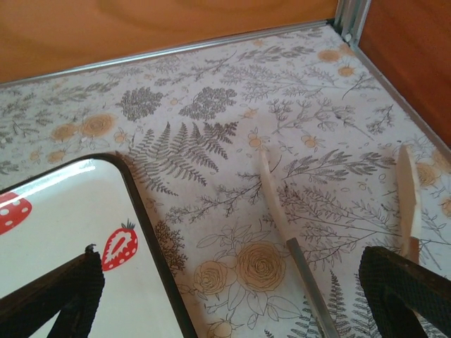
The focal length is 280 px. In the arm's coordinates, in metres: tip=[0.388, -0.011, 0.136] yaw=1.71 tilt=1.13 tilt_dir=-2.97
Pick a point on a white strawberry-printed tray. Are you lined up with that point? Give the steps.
White strawberry-printed tray: at (83, 203)
Where the gripper would land if lowered vertically: (245, 324)
Gap right in the image ≈ -0.149 m
Gap up in the image ≈ 0.103 m
Image right, in the arm's axes = (cos(yaw), sin(yaw)) = (cos(1.71), sin(1.71)) = (-0.139, 0.990)
Image up, in the arm's axes = (-sin(yaw), cos(yaw)) = (-0.990, -0.139)
Move = gap right × image right + gap up × image up = -0.149 × (-0.139, 0.990) + 0.103 × (-0.990, -0.139) = (-0.081, -0.162) m
New position = tip + move = (0.388, -0.011) + (-0.081, -0.162) = (0.307, -0.173) m
Length of the move = √((-0.081)² + (-0.162)²) = 0.181 m
Lined up (within 0.02 m)? 0.181 ≥ 0.02, so no
